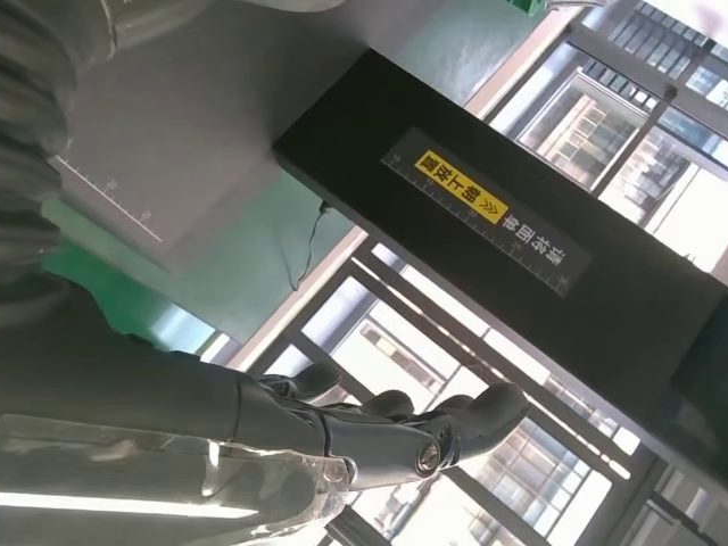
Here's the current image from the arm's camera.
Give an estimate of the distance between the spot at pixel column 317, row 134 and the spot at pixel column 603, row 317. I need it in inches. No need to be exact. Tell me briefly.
Just about 11 in.

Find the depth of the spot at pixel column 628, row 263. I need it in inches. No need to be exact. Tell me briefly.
Approximately 15 in.

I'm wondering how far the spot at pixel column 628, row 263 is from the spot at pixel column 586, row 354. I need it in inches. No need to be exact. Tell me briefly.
Approximately 3 in.

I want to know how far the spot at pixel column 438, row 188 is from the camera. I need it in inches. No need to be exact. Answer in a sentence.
It's about 16 in away.

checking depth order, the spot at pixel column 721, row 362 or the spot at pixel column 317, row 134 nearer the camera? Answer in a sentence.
The spot at pixel column 721, row 362 is the nearer one.

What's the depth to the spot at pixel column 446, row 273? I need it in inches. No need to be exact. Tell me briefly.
Roughly 15 in from the viewpoint.

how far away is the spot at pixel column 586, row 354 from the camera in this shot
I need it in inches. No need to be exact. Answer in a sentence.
The depth is 14 in.

